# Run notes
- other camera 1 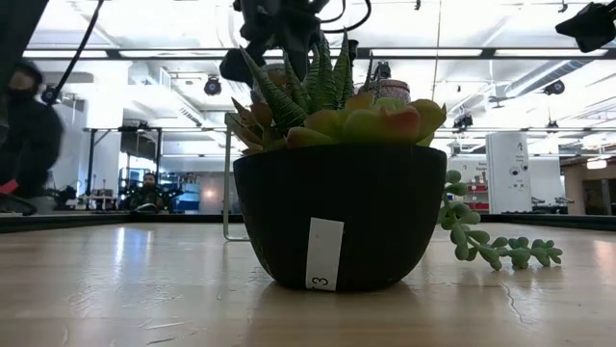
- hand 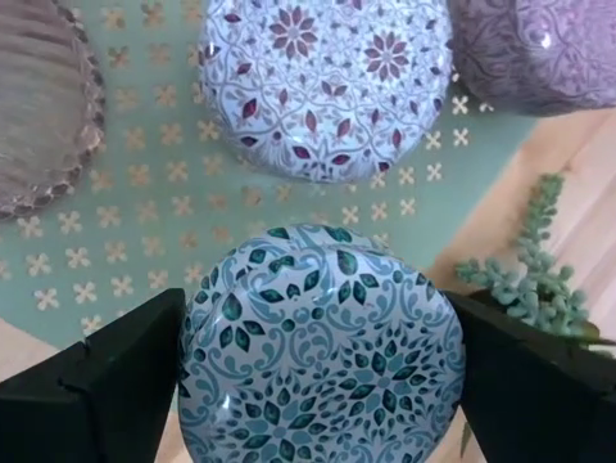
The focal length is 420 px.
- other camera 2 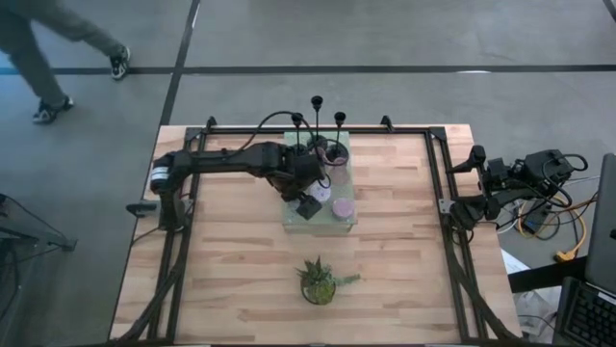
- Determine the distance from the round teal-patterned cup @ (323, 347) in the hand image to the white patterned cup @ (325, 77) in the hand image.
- roughly 6.0 cm
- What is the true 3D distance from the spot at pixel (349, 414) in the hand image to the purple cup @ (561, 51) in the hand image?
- roughly 10.1 cm
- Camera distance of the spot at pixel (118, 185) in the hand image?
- roughly 11.6 cm
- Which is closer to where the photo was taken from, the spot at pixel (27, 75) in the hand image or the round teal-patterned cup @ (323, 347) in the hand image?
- the round teal-patterned cup @ (323, 347) in the hand image
